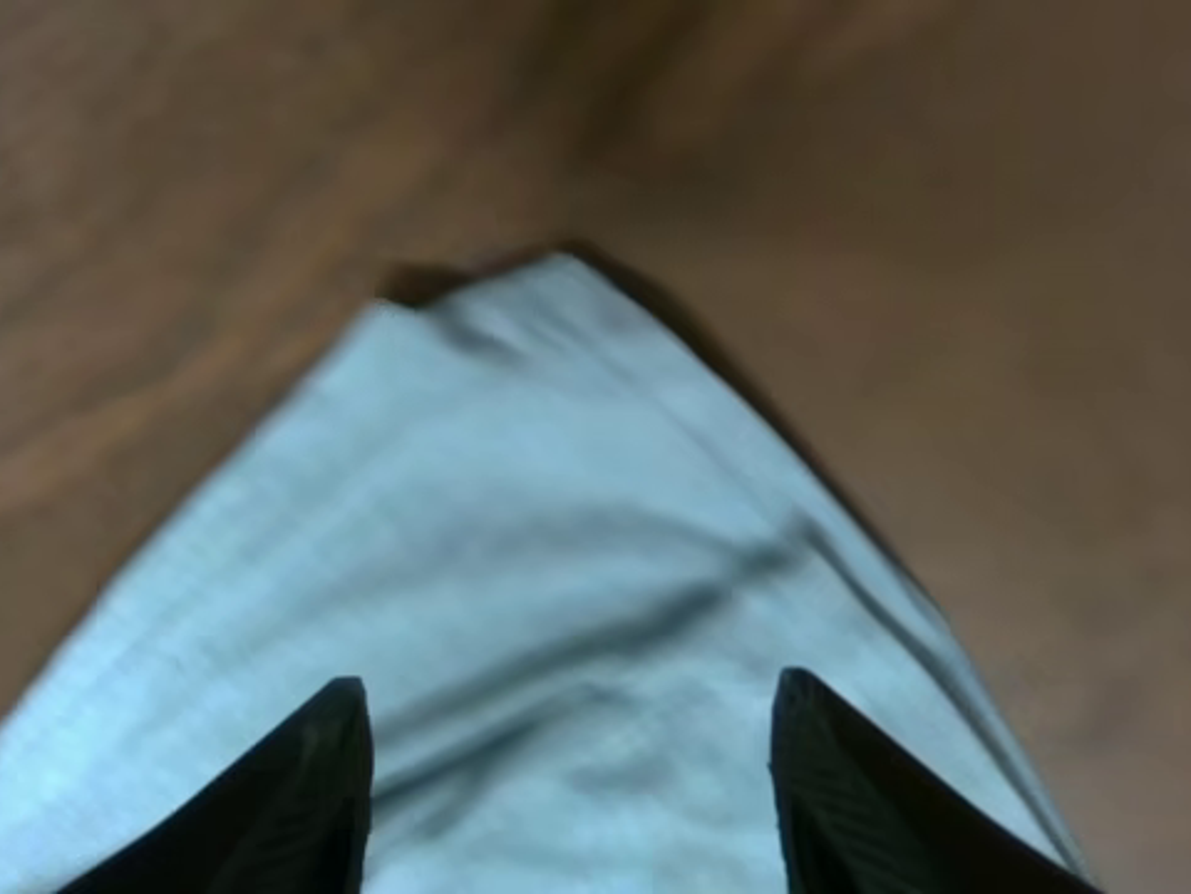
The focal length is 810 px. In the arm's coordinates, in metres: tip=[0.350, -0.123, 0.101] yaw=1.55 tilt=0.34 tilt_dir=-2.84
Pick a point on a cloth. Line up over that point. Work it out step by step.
Cloth: at (514, 530)
Where the gripper would land: (615, 533)
Gap right in the picture ≈ -0.026 m
Gap up in the picture ≈ -0.001 m
Picture right, in the arm's axes = (cos(yaw), sin(yaw)) = (cos(1.55), sin(1.55)) = (0.021, 1.000)
Picture up, in the arm's axes = (-sin(yaw), cos(yaw)) = (-1.000, 0.021)
Move = gap right × picture right + gap up × picture up = -0.026 × (0.021, 1.000) + (-0.001) × (-1.000, 0.021) = (0.000, -0.026) m
New position = tip + move = (0.350, -0.123) + (0.000, -0.026) = (0.350, -0.149) m
Length of the move = √(0.000² + (-0.026)²) = 0.026 m
Lined up already (within 0.02 m)? 0.026 ≥ 0.02, so no
